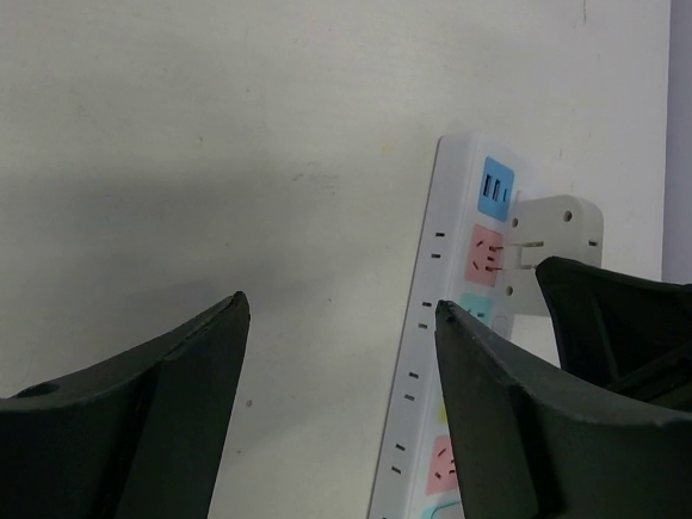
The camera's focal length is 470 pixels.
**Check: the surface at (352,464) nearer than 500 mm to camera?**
Yes.

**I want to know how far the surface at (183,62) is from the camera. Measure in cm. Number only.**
18.7

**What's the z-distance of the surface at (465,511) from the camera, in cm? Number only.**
10.9

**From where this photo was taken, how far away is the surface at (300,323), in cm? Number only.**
23.4

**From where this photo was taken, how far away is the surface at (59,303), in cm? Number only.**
16.7

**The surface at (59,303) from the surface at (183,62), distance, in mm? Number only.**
103

